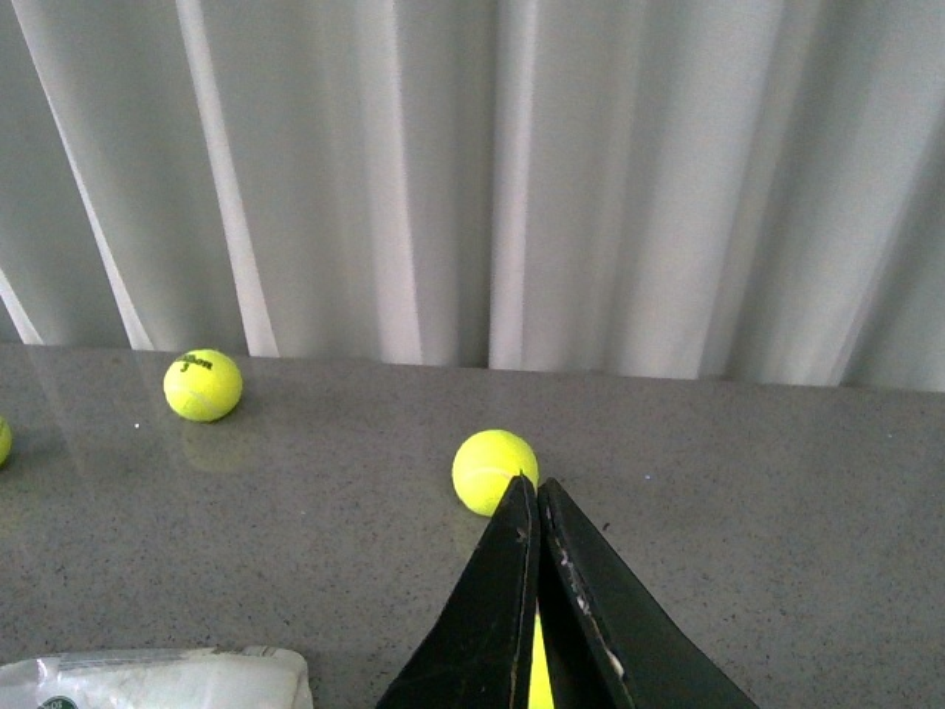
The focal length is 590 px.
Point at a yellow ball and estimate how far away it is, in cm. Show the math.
Location: (201, 380)
Opposite edges: (203, 350), (203, 421)
Apparent size = 421 - 350 = 71 px
Actual size ≈ 6.8 cm
Depth = focal length · actual size / apparent size = 590 · 6.8 / 71 = 56.5 cm
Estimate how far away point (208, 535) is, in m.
0.456
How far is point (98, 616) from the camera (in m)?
0.393
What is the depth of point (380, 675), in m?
0.358
